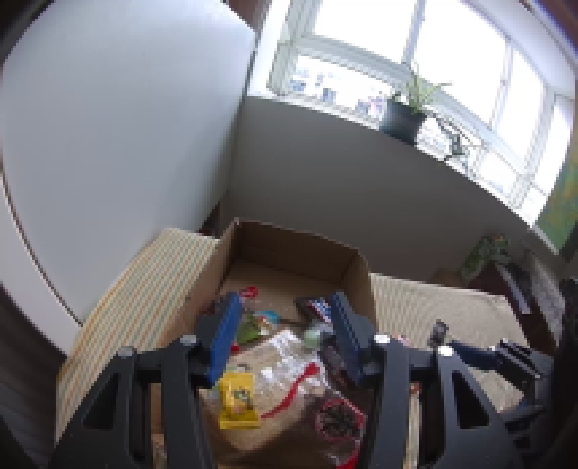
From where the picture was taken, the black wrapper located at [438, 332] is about 25.0 cm away.
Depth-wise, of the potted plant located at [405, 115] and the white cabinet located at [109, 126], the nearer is the white cabinet.
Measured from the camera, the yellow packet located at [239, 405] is 11.2 cm away.
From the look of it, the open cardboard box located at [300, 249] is 27.8 cm from the camera.
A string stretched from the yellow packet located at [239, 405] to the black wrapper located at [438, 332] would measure 29.3 cm.
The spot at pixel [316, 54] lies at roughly 93.9 cm from the camera.
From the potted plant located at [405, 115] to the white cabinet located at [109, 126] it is 69.8 cm.
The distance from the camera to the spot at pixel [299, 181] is 67.0 cm.
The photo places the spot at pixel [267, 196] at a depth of 70.9 cm.
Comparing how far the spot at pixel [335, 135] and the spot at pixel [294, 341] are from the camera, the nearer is the spot at pixel [294, 341].
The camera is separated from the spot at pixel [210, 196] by 55.0 cm.
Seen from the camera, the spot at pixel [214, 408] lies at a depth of 11.6 cm.
